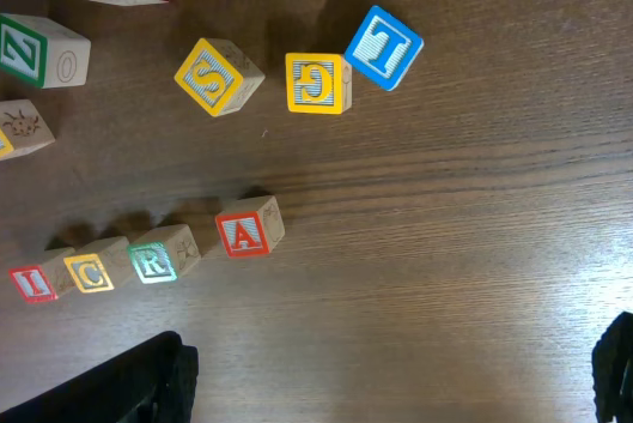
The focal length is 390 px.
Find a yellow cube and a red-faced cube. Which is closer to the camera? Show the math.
Yellow cube: pixel (320, 72), depth ≈ 20.5 cm
Red-faced cube: pixel (250, 223), depth ≈ 24.4 cm
Comparison: 20.5 < 24.4
Closer: yellow cube
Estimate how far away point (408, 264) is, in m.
0.275
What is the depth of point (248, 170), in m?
0.264
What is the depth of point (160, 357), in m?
0.080
